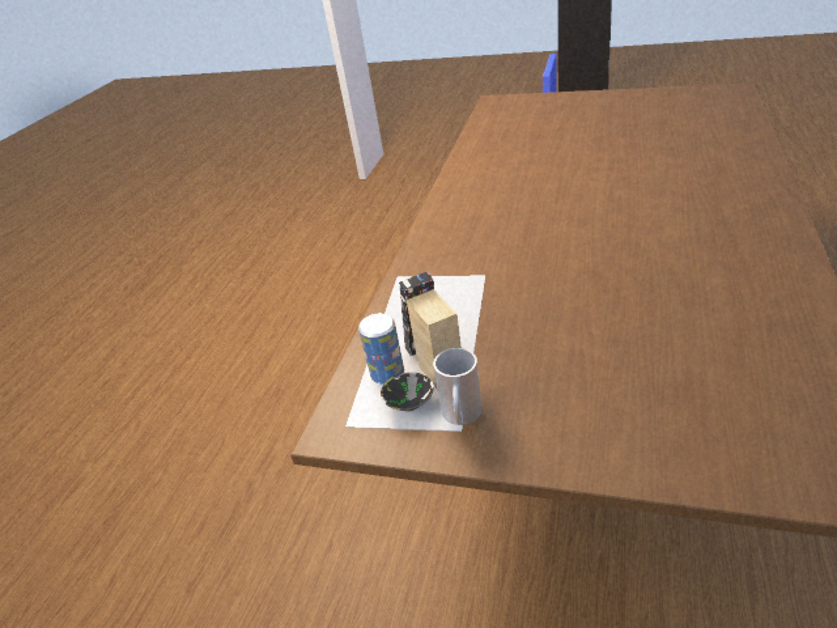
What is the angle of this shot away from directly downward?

Approx. 53°

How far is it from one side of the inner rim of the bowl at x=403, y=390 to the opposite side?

Approx. 8.7 cm

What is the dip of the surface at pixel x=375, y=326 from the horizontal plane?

Approx. 1°

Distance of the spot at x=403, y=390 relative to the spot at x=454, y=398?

Approx. 16.9 cm

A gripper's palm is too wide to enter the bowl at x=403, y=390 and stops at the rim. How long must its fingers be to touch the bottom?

Approx. 2.8 cm

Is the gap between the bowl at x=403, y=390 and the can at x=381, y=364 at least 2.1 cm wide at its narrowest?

No

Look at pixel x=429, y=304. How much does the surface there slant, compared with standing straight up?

Approx. 90°

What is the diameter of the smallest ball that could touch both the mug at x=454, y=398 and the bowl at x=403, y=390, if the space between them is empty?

Approx. 1.4 cm

